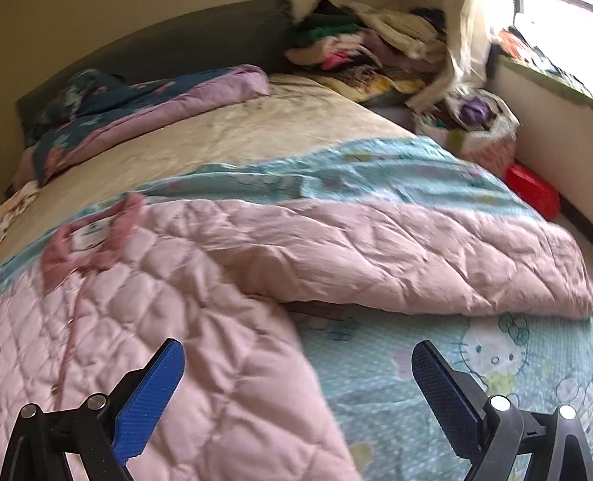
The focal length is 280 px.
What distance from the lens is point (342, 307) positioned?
0.841ft

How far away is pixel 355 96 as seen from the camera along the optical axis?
4.353 ft

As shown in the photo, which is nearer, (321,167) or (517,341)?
(517,341)

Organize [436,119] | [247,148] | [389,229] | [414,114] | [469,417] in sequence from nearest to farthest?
[469,417]
[389,229]
[247,148]
[436,119]
[414,114]

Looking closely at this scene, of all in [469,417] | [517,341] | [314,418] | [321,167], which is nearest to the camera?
[469,417]

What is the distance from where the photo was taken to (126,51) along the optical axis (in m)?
1.313

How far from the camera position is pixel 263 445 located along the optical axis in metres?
0.145

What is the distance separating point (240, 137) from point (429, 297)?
2.113ft

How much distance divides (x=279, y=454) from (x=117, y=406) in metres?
0.125

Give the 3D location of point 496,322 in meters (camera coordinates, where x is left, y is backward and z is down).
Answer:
(-0.196, -0.216, 0.076)

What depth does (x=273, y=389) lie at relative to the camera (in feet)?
0.585

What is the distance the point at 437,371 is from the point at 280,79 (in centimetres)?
161.9

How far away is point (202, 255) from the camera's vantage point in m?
0.309

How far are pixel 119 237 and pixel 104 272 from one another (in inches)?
2.48

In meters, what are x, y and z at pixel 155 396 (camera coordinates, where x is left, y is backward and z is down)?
(0.049, -0.077, 0.053)

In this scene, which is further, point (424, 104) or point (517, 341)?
point (424, 104)

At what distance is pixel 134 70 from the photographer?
1382 mm

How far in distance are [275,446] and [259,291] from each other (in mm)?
142

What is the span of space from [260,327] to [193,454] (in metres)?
0.120

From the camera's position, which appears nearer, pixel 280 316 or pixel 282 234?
pixel 280 316

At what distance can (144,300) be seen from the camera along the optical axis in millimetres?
279

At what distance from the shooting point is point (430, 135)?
1.218 m

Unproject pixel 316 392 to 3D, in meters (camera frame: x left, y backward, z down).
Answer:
(-0.014, -0.178, 0.107)
